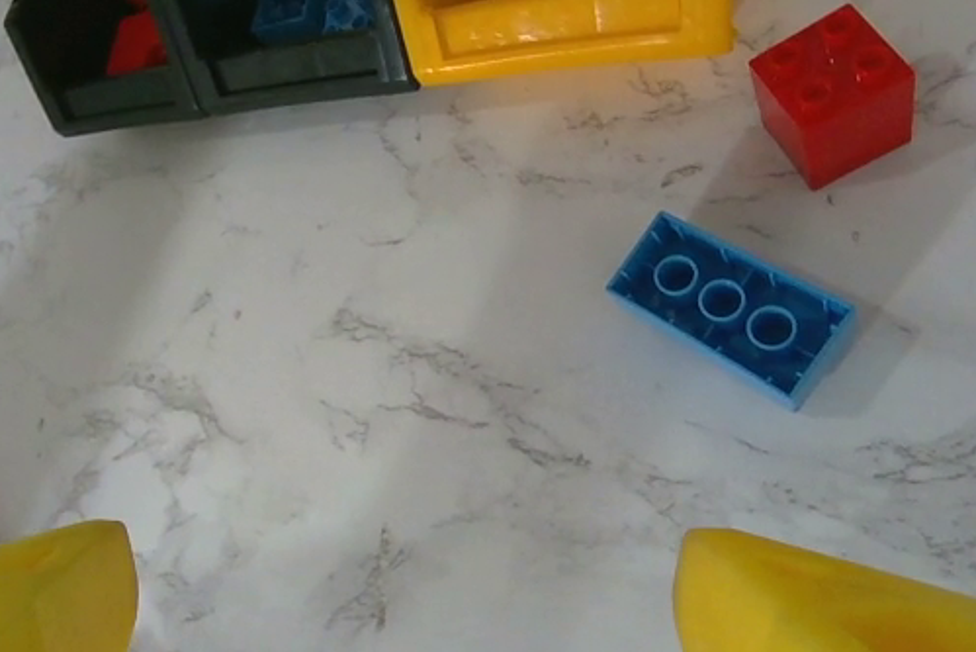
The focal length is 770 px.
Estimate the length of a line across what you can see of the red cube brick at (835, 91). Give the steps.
True span ≈ 4.7 cm
Edge pixels: (800, 30), (874, 159)
Span in pixels = √((874 - 800)² + (159 - 30)²) = 149 px
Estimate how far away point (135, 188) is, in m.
0.432
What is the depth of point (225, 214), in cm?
38.7
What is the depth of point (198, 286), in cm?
37.8
